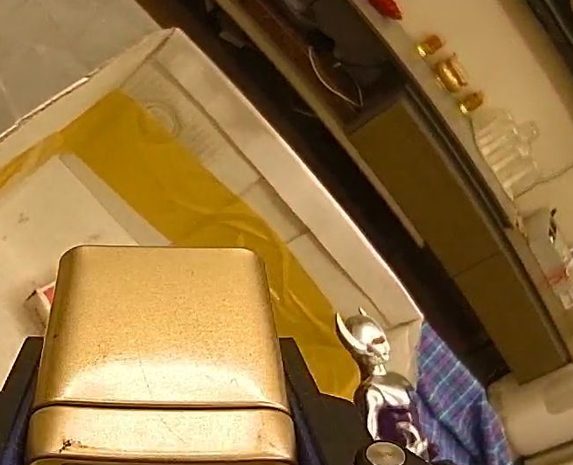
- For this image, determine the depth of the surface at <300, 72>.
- The depth of the surface at <300, 72> is 149.7 cm.
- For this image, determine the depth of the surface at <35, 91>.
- The depth of the surface at <35, 91> is 32.6 cm.
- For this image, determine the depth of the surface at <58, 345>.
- The depth of the surface at <58, 345> is 9.1 cm.
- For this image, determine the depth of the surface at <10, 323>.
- The depth of the surface at <10, 323> is 24.0 cm.
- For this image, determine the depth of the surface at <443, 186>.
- The depth of the surface at <443, 186> is 153.4 cm.
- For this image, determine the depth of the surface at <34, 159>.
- The depth of the surface at <34, 159> is 24.1 cm.
